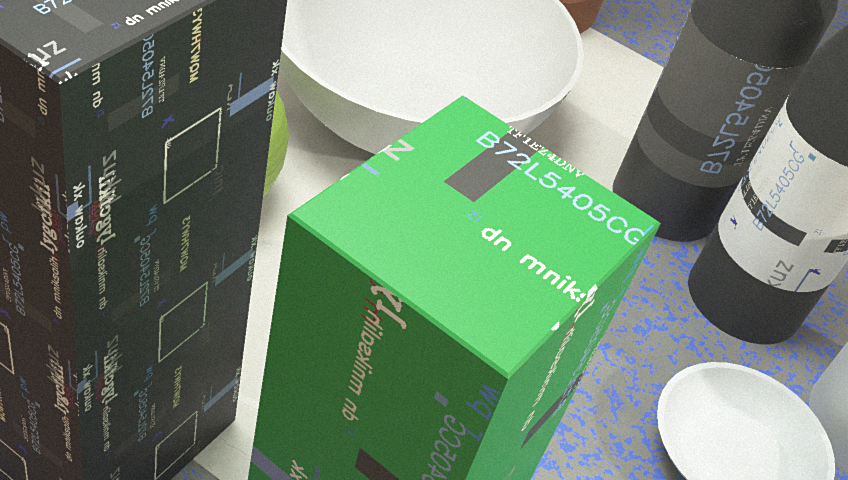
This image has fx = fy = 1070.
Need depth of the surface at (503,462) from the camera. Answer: ~29.8 centimetres
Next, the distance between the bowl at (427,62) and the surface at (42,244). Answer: ~37.1 centimetres
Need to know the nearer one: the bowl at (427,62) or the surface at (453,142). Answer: the surface at (453,142)
